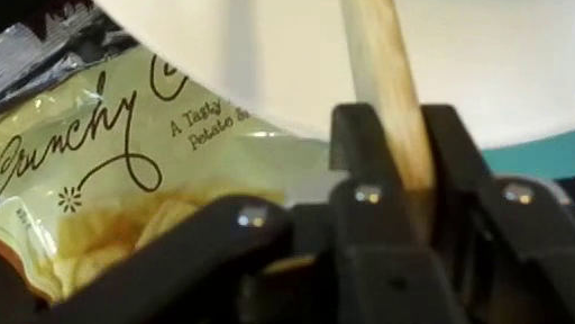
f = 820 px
Between pixel (467, 200) and pixel (163, 126), the object deeper in the scene is pixel (163, 126).
From where the picture was taken, pixel (24, 260) is about 430 millimetres away.
Checking pixel (1, 164) against pixel (3, 313), the farther from the camera turns out to be pixel (3, 313).
